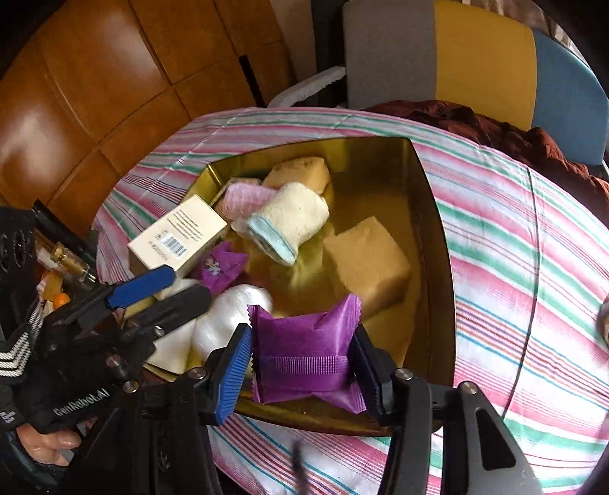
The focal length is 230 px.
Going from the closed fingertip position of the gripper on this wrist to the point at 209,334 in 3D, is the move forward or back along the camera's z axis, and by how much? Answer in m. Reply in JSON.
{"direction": "forward", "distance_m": 0.034}

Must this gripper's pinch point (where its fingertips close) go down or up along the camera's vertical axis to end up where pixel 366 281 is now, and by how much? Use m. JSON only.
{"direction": "up", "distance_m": 0.025}

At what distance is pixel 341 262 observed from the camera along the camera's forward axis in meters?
0.173

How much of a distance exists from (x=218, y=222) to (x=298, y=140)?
0.770ft

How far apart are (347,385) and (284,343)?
35 millimetres

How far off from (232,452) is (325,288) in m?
0.171

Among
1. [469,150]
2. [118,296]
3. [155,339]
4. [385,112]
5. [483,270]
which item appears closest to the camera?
[155,339]

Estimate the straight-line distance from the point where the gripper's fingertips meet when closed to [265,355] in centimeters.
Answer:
3.2

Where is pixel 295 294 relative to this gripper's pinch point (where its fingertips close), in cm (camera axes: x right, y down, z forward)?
(-0.4, -1.0, 8.4)

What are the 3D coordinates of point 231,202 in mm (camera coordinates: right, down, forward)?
(-75, -71, 248)

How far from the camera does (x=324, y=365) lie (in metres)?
0.094

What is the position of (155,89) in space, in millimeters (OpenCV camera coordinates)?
(-563, -692, 589)

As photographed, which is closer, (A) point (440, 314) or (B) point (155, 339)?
(B) point (155, 339)

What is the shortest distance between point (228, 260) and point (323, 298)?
0.093 m

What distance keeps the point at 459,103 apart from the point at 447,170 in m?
0.638

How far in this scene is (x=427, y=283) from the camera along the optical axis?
0.183 m

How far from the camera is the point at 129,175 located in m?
0.581

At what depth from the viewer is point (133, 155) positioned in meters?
0.660

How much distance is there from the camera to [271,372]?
0.327 feet

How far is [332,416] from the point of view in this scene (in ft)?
0.488

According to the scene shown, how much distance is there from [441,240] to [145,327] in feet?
0.629

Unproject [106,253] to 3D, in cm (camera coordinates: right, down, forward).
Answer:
(-39.6, -2.6, 36.3)

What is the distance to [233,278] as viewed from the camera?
8.28 inches

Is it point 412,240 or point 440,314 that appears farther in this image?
point 412,240

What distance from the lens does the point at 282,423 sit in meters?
0.111

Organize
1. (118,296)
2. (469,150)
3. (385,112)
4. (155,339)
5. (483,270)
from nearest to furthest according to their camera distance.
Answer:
(155,339) < (118,296) < (483,270) < (469,150) < (385,112)

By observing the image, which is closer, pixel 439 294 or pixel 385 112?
pixel 439 294
